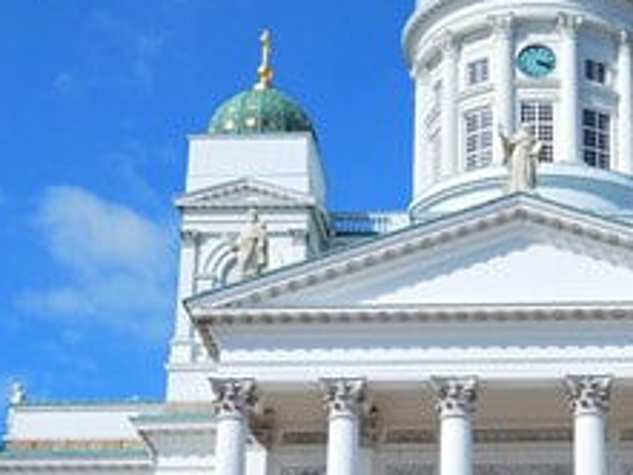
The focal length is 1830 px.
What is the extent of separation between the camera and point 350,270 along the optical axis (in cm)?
3962

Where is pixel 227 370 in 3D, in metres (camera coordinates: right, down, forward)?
(-1.89, 2.87, 39.51)

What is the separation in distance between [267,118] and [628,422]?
19.1 m

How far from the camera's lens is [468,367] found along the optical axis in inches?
1529

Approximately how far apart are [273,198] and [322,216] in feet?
5.02

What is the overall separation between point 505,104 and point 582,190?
160 inches

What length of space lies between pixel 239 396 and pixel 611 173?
18.4 metres

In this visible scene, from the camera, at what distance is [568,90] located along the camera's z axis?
54820 millimetres

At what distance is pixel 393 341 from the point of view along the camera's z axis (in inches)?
1547

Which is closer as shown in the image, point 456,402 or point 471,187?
point 456,402

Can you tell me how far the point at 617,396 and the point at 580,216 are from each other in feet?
13.4

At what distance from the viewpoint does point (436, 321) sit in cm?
3917

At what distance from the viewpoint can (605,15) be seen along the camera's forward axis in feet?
185

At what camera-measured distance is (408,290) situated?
39.6m

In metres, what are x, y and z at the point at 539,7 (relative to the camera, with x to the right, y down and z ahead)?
(6.82, -7.03, 55.82)

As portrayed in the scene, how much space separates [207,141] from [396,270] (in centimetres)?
1685

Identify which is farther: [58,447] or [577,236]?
[58,447]

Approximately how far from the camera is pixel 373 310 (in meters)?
39.1

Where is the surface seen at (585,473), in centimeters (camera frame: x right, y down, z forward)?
(561, 492, 3762)

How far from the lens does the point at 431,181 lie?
5641 centimetres

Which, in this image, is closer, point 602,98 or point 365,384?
point 365,384
